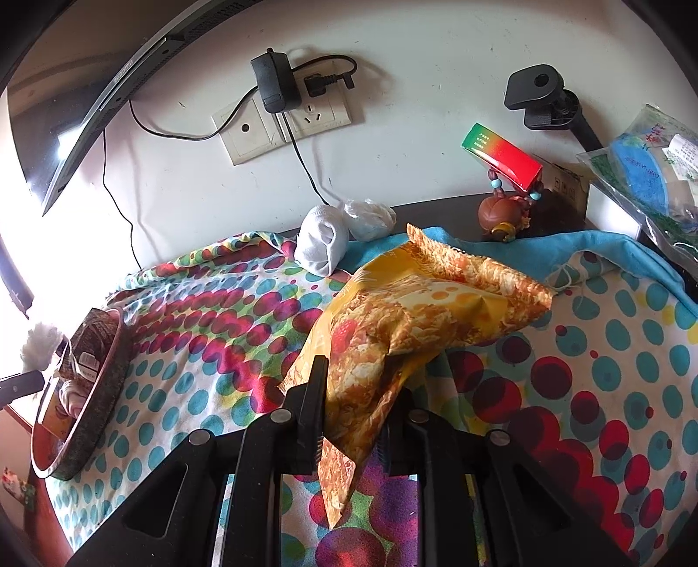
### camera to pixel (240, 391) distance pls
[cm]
18.2 cm

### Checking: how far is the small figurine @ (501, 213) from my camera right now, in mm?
196 mm

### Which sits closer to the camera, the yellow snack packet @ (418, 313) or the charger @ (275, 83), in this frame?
the yellow snack packet

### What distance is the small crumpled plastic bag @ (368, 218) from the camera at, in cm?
22.9 cm

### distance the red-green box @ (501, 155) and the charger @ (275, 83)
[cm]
22.6 cm

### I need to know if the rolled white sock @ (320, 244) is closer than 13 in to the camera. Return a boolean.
true

